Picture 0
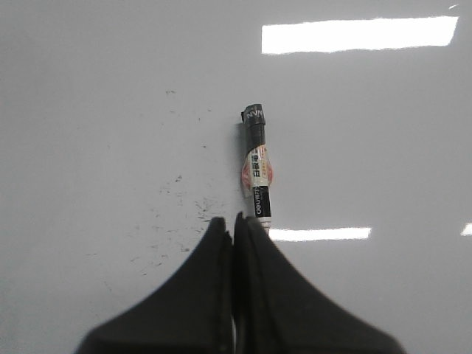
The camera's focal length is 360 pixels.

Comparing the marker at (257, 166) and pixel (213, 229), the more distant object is the marker at (257, 166).
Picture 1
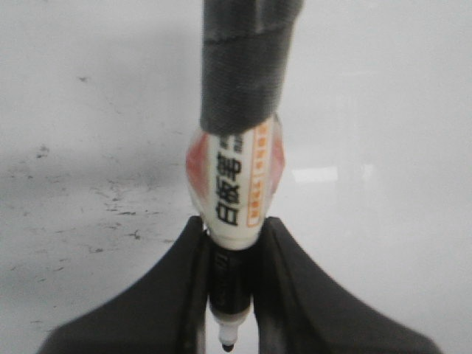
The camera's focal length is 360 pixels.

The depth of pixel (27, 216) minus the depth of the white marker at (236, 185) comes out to 0.09 m.
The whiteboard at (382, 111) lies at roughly 0.17 m from the camera.
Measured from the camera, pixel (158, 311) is 0.07 m away.
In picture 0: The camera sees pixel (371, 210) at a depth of 0.35 m.
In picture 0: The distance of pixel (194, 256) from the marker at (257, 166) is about 0.24 m.
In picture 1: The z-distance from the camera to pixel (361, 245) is 0.23 m.
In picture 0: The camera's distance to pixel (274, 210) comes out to 0.35 m.
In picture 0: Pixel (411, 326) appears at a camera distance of 0.32 m.
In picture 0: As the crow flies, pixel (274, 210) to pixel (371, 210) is 0.09 m.
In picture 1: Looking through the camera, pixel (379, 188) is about 0.20 m away.
